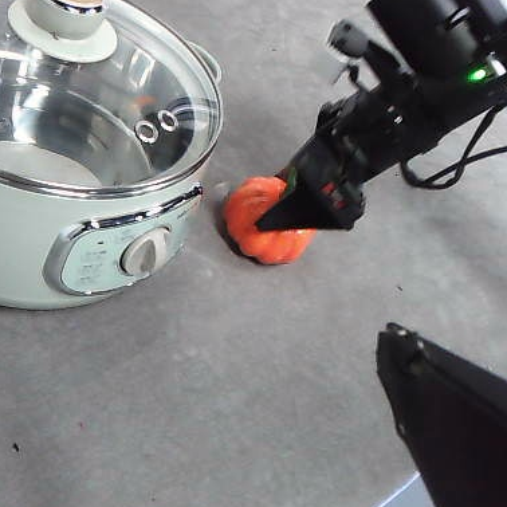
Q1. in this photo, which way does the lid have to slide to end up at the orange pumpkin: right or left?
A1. Right.

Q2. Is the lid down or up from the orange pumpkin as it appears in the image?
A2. Up.

